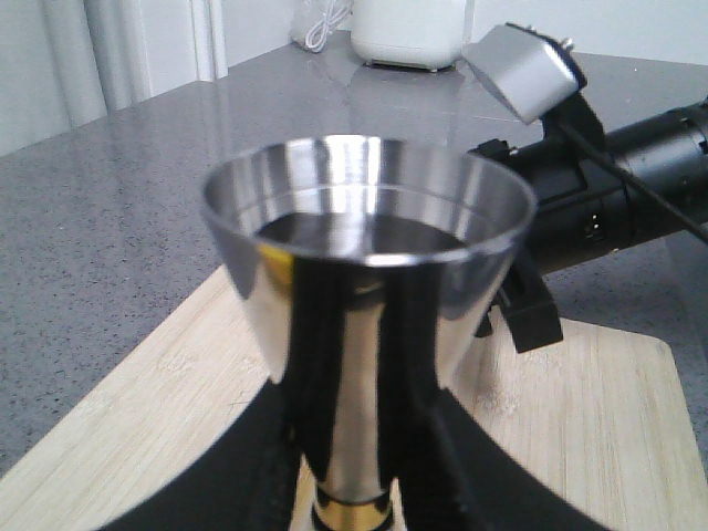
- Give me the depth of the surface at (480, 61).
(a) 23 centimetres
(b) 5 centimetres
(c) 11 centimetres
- a
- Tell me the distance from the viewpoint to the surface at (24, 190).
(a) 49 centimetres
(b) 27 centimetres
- a
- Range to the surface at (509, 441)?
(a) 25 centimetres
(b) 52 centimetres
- a
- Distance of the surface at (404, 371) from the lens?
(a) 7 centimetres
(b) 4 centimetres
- a
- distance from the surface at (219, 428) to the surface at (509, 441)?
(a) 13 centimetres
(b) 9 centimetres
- a
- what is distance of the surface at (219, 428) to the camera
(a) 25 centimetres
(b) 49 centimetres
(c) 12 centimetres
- a
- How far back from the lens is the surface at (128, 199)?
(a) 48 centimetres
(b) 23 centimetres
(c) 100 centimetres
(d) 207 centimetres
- a
